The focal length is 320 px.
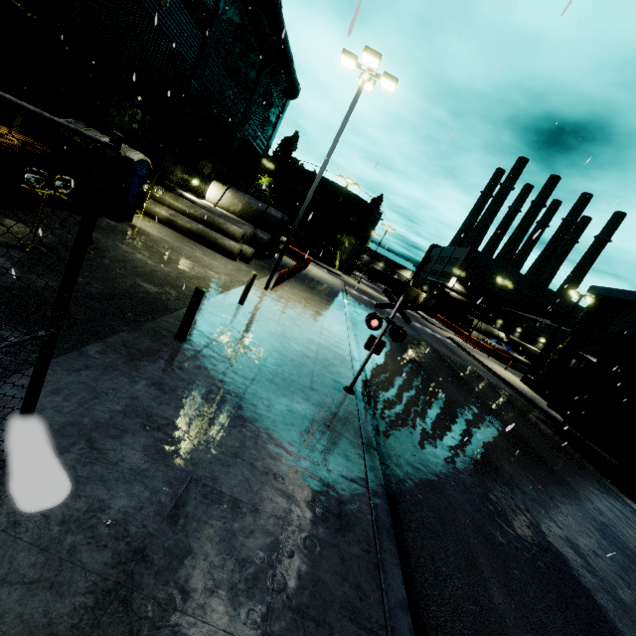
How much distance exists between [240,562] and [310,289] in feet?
60.7

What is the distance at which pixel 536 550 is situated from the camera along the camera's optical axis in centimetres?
633

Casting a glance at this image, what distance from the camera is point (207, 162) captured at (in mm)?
22875

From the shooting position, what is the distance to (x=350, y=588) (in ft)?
11.3

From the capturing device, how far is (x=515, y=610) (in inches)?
182

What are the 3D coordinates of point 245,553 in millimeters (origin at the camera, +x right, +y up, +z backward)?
(-737, -2403, -3252)

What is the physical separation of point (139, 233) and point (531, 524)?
1639cm

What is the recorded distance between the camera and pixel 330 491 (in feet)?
15.3

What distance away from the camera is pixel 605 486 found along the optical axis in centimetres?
1293

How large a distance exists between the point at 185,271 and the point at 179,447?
894cm

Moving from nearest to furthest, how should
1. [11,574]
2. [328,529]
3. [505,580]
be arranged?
[11,574] < [328,529] < [505,580]

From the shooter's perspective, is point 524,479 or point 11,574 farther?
point 524,479

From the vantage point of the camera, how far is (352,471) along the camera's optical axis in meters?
5.34

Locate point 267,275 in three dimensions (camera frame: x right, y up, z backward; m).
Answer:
(-3.02, 2.54, -19.11)

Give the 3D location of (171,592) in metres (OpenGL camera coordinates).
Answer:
(-1.22, -2.30, -2.66)

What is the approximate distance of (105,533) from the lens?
2820 mm

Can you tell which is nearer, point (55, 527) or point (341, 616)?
point (55, 527)

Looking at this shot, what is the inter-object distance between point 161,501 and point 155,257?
10.1m

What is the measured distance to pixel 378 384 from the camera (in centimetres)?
1098

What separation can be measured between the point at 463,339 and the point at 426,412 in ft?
134

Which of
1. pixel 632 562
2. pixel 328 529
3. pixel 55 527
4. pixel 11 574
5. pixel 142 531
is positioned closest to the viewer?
pixel 11 574

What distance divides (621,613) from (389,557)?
17.9ft

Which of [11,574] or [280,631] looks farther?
[280,631]
